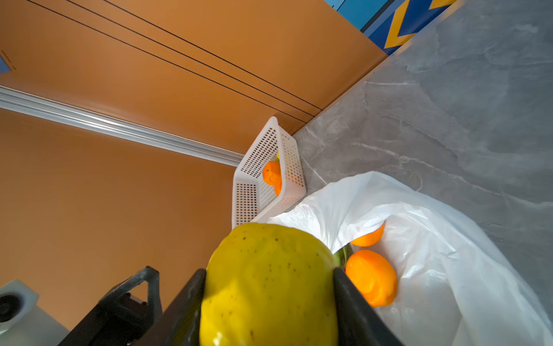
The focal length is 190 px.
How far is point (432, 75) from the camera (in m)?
0.322
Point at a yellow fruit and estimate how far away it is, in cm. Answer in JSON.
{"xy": [268, 303], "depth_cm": 7.1}
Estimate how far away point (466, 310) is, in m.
0.234
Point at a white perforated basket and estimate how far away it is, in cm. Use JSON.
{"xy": [246, 210], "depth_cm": 75.4}
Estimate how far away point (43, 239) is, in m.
0.510
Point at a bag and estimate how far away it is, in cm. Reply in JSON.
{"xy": [465, 300], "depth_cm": 23.7}
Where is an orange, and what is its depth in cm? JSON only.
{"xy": [371, 273], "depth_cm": 29.3}
